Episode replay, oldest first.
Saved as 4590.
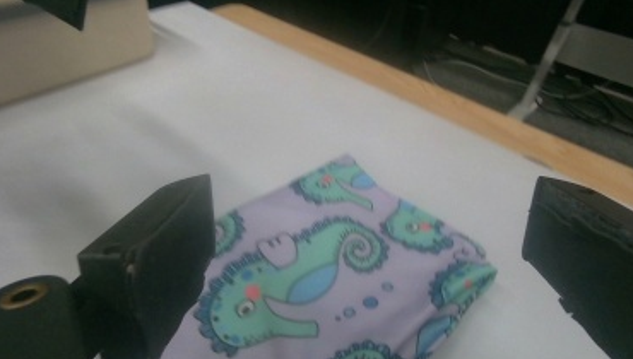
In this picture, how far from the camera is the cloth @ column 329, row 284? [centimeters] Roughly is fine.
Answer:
It's 21 centimeters away.
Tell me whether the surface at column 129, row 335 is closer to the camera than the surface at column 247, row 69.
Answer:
yes
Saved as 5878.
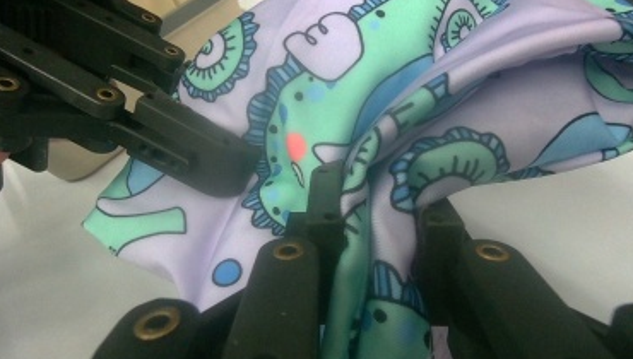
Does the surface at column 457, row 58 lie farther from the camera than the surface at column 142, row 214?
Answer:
no
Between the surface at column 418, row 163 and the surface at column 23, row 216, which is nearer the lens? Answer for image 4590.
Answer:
The surface at column 23, row 216 is nearer.
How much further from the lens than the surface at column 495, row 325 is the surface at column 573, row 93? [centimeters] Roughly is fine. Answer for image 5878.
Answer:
Approximately 3 centimeters.
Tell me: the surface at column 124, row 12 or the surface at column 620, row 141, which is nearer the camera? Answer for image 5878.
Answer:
the surface at column 620, row 141
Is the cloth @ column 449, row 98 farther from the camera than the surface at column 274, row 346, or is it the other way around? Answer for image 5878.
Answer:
The cloth @ column 449, row 98 sits farther back.
